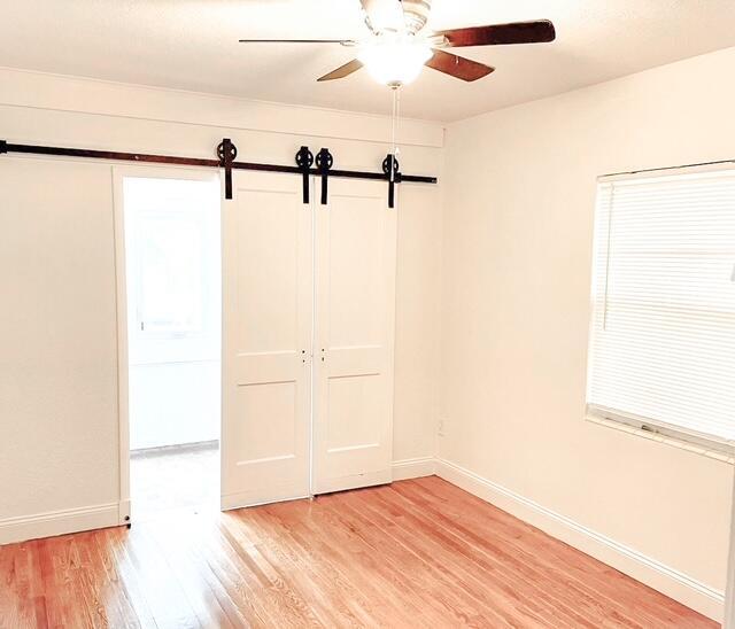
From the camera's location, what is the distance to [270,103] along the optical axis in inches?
156

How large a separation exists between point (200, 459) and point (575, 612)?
3.21 metres

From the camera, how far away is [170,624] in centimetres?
276

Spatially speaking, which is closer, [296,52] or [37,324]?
[296,52]

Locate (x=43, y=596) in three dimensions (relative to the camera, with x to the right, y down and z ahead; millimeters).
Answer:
(-1501, 1305, 2973)

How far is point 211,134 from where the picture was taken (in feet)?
12.6

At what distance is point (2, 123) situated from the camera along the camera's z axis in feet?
11.0

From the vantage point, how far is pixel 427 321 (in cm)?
467

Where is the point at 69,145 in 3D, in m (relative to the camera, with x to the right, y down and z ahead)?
(-1.62, -0.92, 3.49)

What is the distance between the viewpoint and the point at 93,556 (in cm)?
337

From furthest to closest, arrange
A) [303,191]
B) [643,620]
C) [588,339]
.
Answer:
1. [303,191]
2. [588,339]
3. [643,620]

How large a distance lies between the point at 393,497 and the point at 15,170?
9.80 ft

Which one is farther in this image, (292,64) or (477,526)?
(477,526)

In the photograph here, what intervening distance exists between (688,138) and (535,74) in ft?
2.58

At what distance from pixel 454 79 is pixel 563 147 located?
76cm

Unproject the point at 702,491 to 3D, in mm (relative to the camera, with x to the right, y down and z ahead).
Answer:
(1522, 806, 2920)

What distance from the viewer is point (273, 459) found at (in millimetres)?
4160

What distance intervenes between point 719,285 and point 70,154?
3.30 metres

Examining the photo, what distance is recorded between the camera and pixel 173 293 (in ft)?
17.6

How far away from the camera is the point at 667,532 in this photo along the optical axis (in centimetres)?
308

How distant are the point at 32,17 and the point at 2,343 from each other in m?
1.71

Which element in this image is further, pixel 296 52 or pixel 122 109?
pixel 122 109

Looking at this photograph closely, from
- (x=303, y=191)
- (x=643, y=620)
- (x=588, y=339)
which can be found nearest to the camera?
(x=643, y=620)
